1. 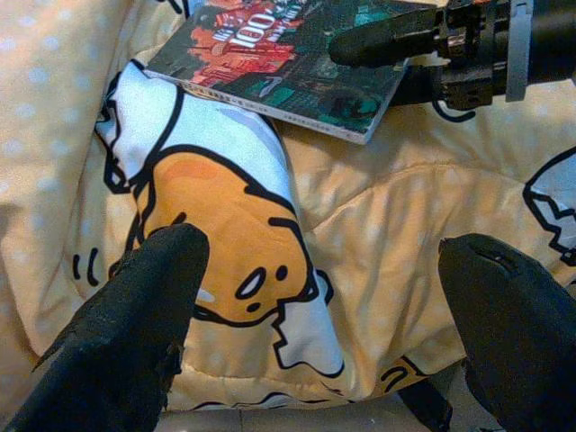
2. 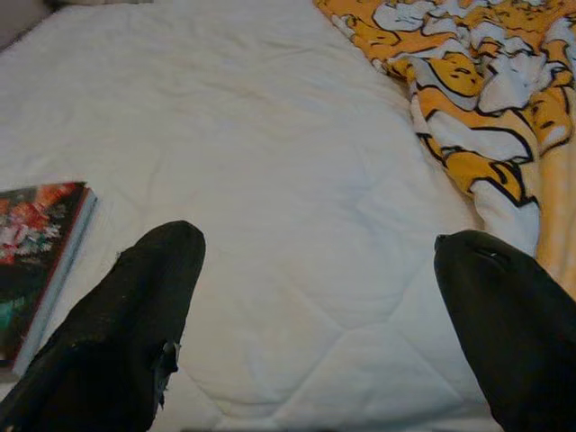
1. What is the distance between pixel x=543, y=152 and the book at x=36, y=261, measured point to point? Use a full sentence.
The actual distance between pixel x=543, y=152 and the book at x=36, y=261 is close to 48.3cm.
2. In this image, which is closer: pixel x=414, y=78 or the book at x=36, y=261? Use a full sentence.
Of pixel x=414, y=78 and the book at x=36, y=261, nearest the camera position is the book at x=36, y=261.
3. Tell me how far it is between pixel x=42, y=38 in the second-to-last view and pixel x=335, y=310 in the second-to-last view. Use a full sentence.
Measured in 3D, the distance from pixel x=42, y=38 in the second-to-last view to pixel x=335, y=310 in the second-to-last view is 27.8cm.
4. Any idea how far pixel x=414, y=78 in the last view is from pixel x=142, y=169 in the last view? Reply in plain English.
Straight-line distance, pixel x=414, y=78 in the last view to pixel x=142, y=169 in the last view: 36.6cm.
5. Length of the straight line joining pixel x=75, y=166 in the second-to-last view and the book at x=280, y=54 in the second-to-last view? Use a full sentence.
The real-world distance between pixel x=75, y=166 in the second-to-last view and the book at x=280, y=54 in the second-to-last view is approximately 16.7cm.
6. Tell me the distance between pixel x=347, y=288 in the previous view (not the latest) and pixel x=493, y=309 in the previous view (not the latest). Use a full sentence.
In the real scene, pixel x=347, y=288 in the previous view (not the latest) and pixel x=493, y=309 in the previous view (not the latest) are separated by 22.8cm, point to point.
